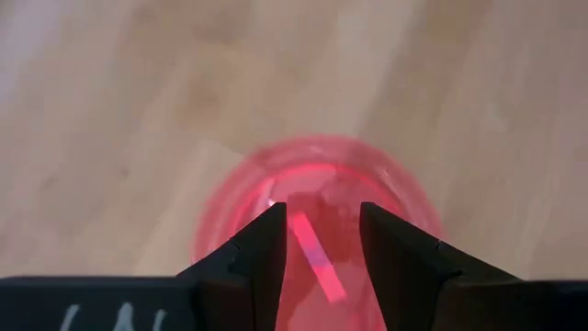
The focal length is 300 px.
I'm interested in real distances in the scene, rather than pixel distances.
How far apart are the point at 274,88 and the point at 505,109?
0.166 metres

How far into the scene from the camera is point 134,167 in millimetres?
206

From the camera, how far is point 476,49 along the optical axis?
0.707 feet

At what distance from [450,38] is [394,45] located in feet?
0.138

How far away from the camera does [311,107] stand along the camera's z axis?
21.1 centimetres

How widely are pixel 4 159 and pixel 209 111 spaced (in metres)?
0.148

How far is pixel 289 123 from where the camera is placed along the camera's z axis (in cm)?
21.0

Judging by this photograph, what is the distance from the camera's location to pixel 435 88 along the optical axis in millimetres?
212

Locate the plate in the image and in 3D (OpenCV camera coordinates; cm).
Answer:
(318,216), at (1.5, 3.2, 20.0)

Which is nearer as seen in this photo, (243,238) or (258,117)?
(243,238)

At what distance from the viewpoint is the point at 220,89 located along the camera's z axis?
0.699ft

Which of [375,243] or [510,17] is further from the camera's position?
[510,17]

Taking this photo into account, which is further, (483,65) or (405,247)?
(483,65)

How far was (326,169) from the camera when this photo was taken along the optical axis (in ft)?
0.669

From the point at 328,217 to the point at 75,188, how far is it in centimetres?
17.6

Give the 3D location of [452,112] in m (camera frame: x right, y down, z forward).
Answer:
(0.111, -0.040, 0.210)

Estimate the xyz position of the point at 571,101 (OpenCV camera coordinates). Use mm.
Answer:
(196, -48, 210)

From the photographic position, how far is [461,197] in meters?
0.202
